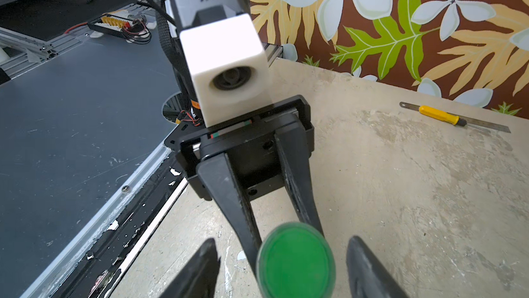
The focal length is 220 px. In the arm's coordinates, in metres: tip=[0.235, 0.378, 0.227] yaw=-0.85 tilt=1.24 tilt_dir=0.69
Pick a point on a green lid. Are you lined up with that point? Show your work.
Green lid: at (296, 267)
Spot straight below the gripper: (282, 249)
Error right in the picture ≈ 0.007 m
Error up in the picture ≈ -0.006 m
Picture right, in the arm's axes = (cos(yaw), sin(yaw)) = (cos(-0.85), sin(-0.85)) = (0.660, -0.751)
Picture up, in the arm's axes = (-sin(yaw), cos(yaw)) = (0.751, 0.660)
Move = error right · picture right + error up · picture up = 0.007 · (0.660, -0.751) + (-0.006) · (0.751, 0.660) = (0.000, -0.009) m
Target = tip + move = (0.235, 0.378) + (0.000, -0.009) = (0.235, 0.369) m
Distance to move = √(0.000² + (-0.009)²) = 0.009 m
Lined up (within 0.02 m)? 0.009 < 0.02, so yes
